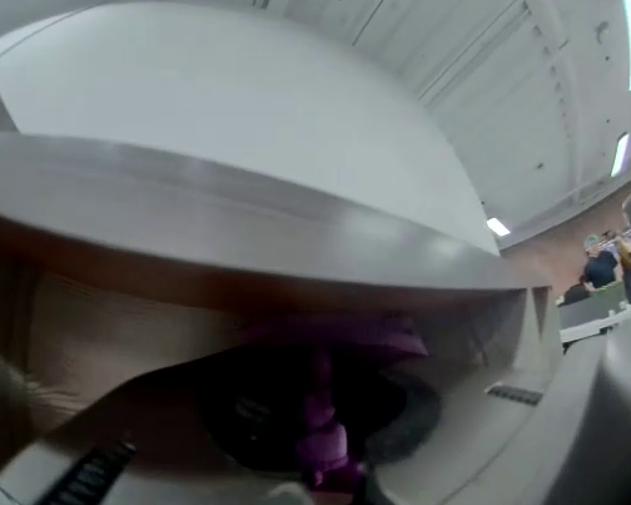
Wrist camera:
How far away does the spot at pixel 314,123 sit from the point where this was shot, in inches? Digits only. 12.1
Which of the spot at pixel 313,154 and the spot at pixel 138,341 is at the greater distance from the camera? spot at pixel 313,154
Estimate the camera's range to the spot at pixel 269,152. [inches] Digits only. 9.0
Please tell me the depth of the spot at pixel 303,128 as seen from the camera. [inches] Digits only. 11.2
